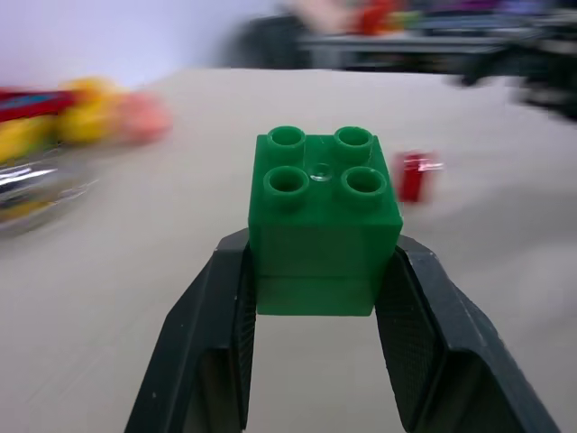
Of the two, the point at (19, 144) and the point at (311, 266), which one is farther back?
The point at (19, 144)
quick q: the point at (340, 300) farther from cam than the point at (242, 309)? Write 1 for yes and 0 for no.
1
Distance of the point at (317, 213) from the lens?
Approximately 77 mm
What's the camera depth reading for the point at (352, 279)?
Approximately 88 mm
